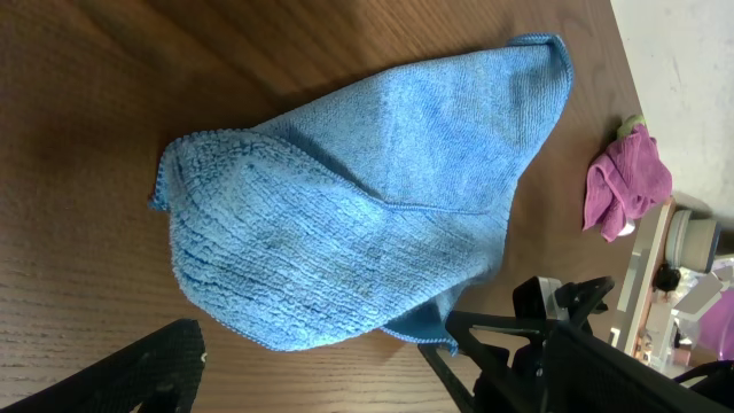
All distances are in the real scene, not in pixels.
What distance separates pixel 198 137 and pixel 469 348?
199mm

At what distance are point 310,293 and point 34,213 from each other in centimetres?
11.3

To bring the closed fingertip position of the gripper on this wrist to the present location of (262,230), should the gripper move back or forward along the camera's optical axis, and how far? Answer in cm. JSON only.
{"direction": "forward", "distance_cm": 7.0}

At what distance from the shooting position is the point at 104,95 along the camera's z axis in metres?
0.133

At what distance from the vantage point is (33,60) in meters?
0.118

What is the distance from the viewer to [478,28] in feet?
0.933

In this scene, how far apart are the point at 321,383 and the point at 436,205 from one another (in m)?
0.140

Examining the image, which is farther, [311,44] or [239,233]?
[311,44]

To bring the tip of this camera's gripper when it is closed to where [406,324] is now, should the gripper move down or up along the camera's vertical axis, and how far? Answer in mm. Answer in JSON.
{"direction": "down", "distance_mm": 46}

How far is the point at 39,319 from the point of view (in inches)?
5.17

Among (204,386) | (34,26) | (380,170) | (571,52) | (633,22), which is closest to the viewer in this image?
(34,26)

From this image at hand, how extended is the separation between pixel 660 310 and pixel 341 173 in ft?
4.490

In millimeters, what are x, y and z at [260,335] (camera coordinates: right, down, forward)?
(-52, 61, 176)

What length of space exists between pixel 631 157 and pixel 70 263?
617 millimetres

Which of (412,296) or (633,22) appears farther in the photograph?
(633,22)

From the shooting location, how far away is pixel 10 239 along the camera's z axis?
0.122m

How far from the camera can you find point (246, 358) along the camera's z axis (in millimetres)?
194

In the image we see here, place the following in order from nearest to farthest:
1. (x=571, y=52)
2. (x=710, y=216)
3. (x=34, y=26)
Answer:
(x=34, y=26), (x=571, y=52), (x=710, y=216)

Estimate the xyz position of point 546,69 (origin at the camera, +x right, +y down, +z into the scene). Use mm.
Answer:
(134, -105, 280)

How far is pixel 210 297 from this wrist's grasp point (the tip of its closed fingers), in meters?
0.089

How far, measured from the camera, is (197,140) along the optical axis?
14.3cm

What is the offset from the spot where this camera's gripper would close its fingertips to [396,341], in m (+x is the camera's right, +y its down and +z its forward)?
(0.021, 0.068, 0.187)

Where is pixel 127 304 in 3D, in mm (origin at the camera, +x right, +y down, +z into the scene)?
(-99, 40, 150)

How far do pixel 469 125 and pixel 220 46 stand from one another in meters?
0.165

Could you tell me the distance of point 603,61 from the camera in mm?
496

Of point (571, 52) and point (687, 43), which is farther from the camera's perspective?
point (687, 43)

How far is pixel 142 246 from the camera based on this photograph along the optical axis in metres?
0.150
